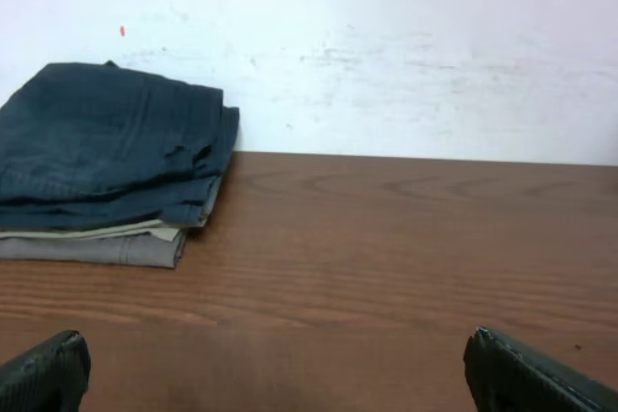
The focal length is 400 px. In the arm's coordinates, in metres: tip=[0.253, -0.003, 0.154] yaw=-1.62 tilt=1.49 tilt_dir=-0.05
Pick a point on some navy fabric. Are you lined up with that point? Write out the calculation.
Navy fabric: at (99, 152)
Where the gripper would land, going straight down: below the picture
Gap right in the picture ≈ -0.179 m
Gap up in the picture ≈ 0.312 m
Picture right, in the arm's axes = (cos(yaw), sin(yaw)) = (cos(-1.62), sin(-1.62)) = (-0.049, -0.999)
Picture up, in the arm's axes = (-sin(yaw), cos(yaw)) = (0.999, -0.049)
Move = gap right · picture right + gap up · picture up = -0.179 · (-0.049, -0.999) + 0.312 · (0.999, -0.049) = (0.320, 0.164) m
Goal = tip + move = (0.253, -0.003) + (0.320, 0.164) = (0.573, 0.161) m
Distance to move = √(0.320² + 0.164²) = 0.360 m
Lined up (within 0.02 m)? 0.360 ≥ 0.02, so no
